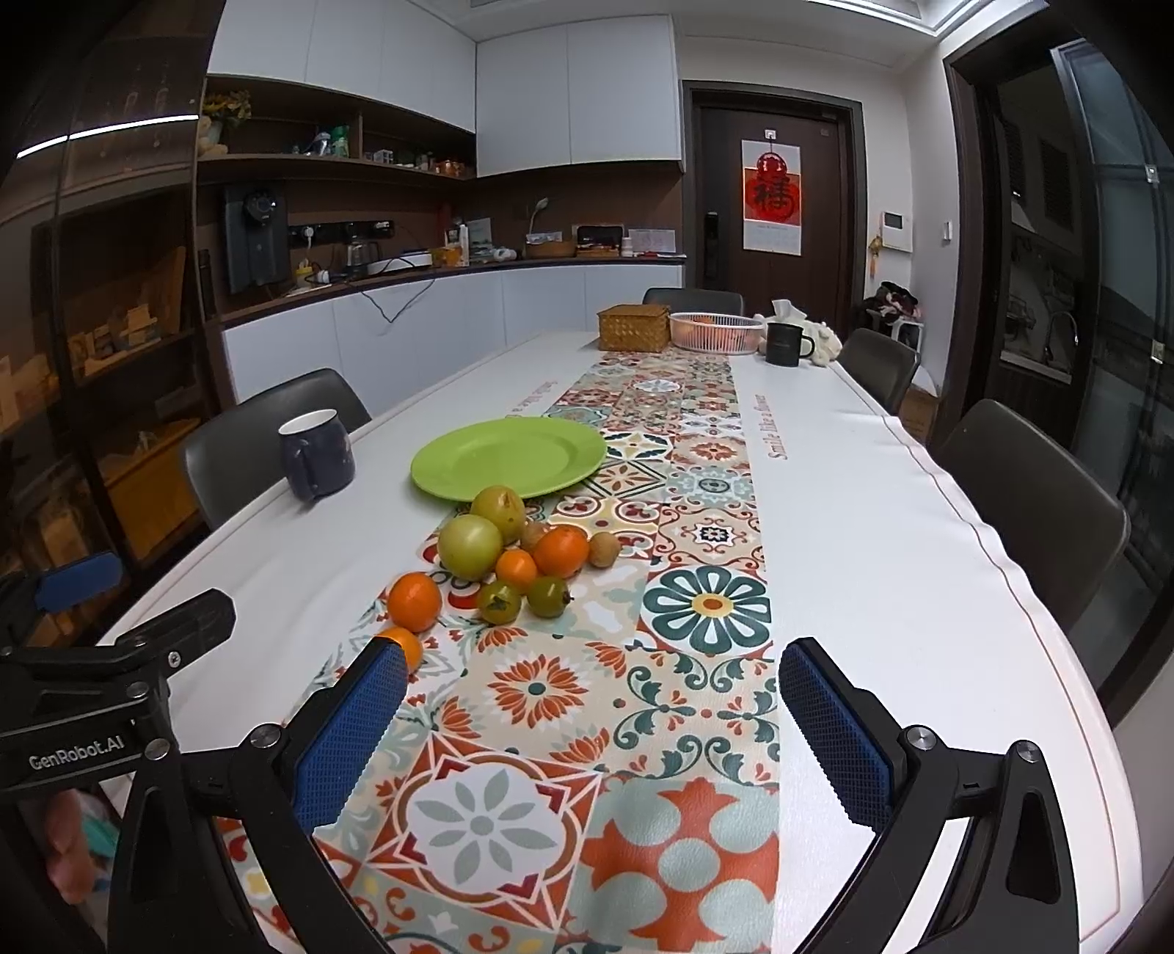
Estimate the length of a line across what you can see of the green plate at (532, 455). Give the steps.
True size ~ 22.0 cm
Edge pixels: (412, 464), (605, 452)
Size in the image = sqrt((605 - 412)**2 + (464 - 452)**2) = 193 px
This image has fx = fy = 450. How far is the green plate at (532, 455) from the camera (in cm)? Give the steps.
Distance = focal length * true size / size in the image = 450 * 22.0 / 193 = 51.3 cm
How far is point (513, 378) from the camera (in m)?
0.879
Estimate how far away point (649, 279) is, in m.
1.939
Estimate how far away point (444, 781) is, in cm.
19.6
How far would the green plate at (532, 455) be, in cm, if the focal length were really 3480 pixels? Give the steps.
Distance = focal length * true size / size in the image = 3480 * 22.0 / 193 = 396.7 cm
